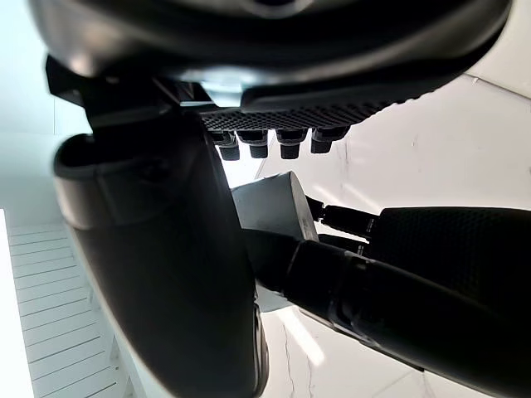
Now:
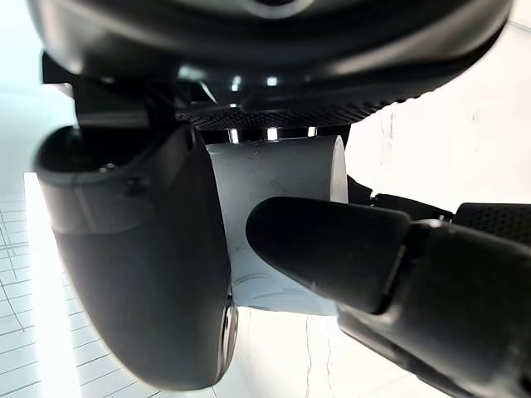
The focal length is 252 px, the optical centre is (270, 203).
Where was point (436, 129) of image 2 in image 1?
[384, 154]
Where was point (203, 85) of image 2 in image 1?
on the gripper
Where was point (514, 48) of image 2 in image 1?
hidden
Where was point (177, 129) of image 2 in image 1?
on the gripper
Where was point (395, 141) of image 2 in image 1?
[350, 165]
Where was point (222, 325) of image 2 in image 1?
on the gripper
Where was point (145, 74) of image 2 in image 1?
on the gripper
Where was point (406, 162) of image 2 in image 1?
[361, 184]
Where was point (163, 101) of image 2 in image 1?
on the gripper
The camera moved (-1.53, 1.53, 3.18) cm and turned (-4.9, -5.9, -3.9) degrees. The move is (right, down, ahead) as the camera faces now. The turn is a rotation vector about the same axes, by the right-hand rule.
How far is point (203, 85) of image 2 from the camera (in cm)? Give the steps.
Same point in image 1: it moves with the camera, so can't triangulate
Depth by eye ≈ 5.1 cm
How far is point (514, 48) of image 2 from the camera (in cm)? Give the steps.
Same point in image 1: hidden, so can't triangulate
Depth by eye ≈ 56.0 cm
